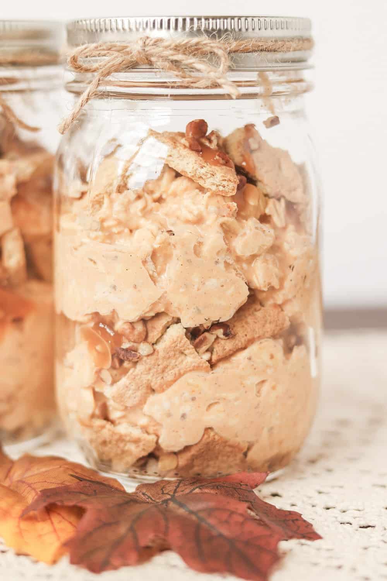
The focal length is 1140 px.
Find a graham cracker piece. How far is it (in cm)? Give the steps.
Location: (158, 368)
Endpoints: (115, 401), (191, 345)
Span in pixels = √((191 - 115)² + (401 - 345)²) = 94 px
Physical span ≈ 2.7 cm
Distance = focal length × physical span / span in pixels = 1140 × 2.7 / 94 = 32.7 cm
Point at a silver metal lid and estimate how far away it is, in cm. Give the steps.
Location: (194, 30)
Endpoints: (67, 26), (310, 33)
Span in pixels = √((310 - 67)² + (33 - 26)²) = 243 px
Physical span ≈ 6.9 cm
Distance = focal length × physical span / span in pixels = 1140 × 6.9 / 243 = 32.4 cm
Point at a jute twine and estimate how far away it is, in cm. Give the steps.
Location: (169, 62)
Endpoints: (71, 69), (311, 45)
Span in pixels = √((311 - 71)² + (69 - 45)²) = 241 px
Physical span ≈ 6.7 cm
Distance = focal length × physical span / span in pixels = 1140 × 6.7 / 241 = 31.7 cm
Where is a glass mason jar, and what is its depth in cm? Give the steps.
Location: (187, 262)
Endpoints: (184, 475), (194, 21)
Span in pixels = √((194 - 184)² + (475 - 21)²) = 454 px
Physical span ≈ 13.2 cm
Distance = focal length × physical span / span in pixels = 1140 × 13.2 / 454 = 33.1 cm
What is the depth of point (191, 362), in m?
0.329
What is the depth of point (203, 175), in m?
0.322
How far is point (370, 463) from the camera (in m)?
0.371
